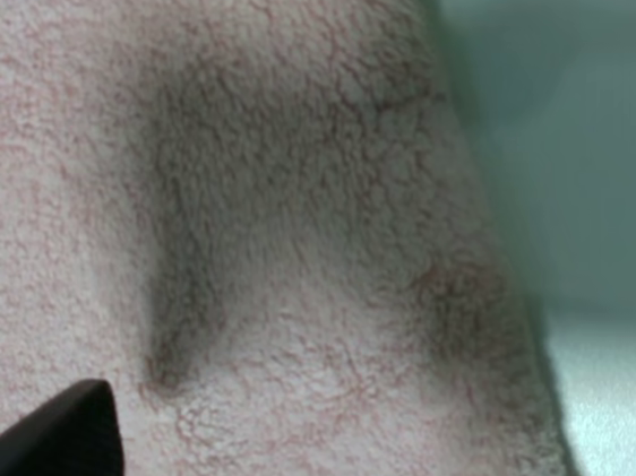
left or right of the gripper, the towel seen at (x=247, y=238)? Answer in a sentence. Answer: The towel seen at (x=247, y=238) lies to the gripper's left.
